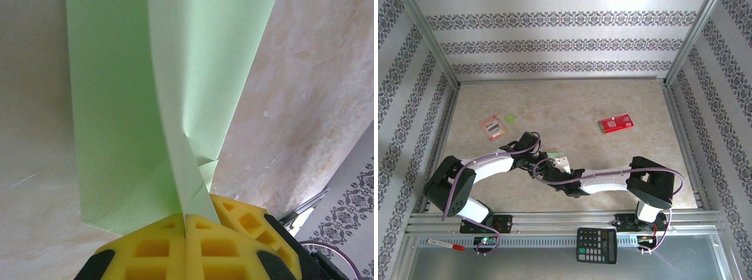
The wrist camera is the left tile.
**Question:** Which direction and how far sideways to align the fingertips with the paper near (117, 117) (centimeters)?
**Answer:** left: 2.6 centimeters

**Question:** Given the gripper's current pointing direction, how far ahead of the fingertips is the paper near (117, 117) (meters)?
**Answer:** about 0.014 meters

